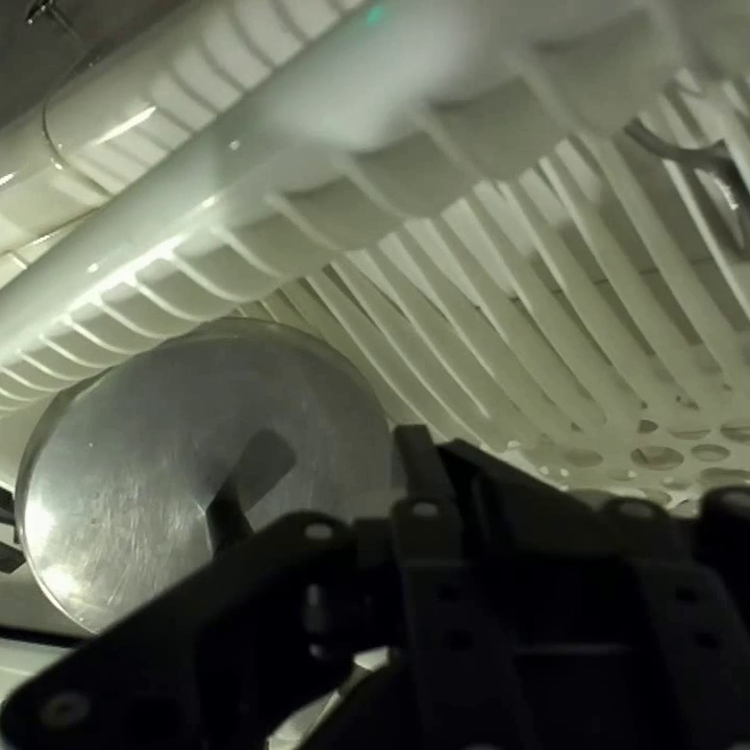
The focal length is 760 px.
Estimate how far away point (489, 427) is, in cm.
33.8
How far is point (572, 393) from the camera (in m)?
0.32
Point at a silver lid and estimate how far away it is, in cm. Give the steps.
Location: (118, 478)
Opposite edges: (18, 534), (370, 388)
Apparent size = sqrt((370 - 18)^2 + (534 - 388)^2) = 381 px
True size ≈ 15.0 cm
Distance = focal length * true size / apparent size = 760 * 15.0 / 381 = 29.9 cm
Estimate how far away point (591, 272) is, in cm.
28.0
